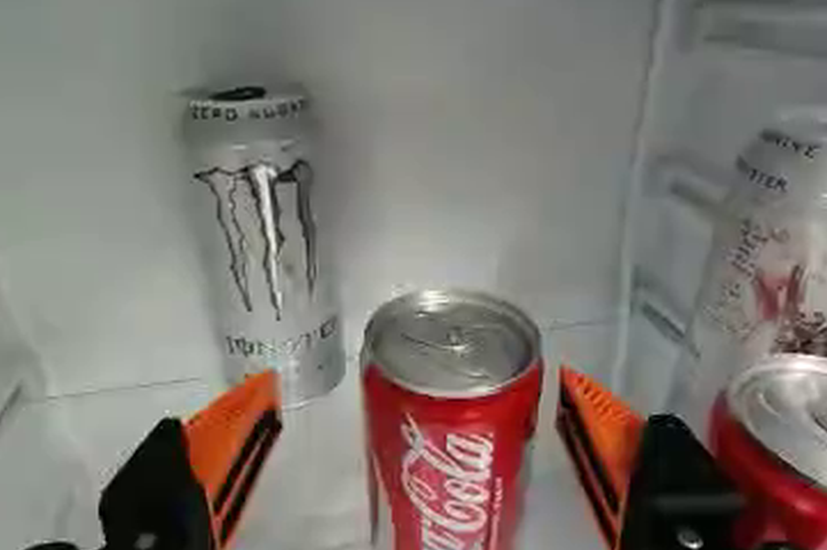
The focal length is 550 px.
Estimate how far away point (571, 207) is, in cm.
33.8
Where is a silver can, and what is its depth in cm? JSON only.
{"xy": [257, 189], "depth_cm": 22.6}
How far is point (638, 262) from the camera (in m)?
0.357
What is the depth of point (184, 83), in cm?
26.4
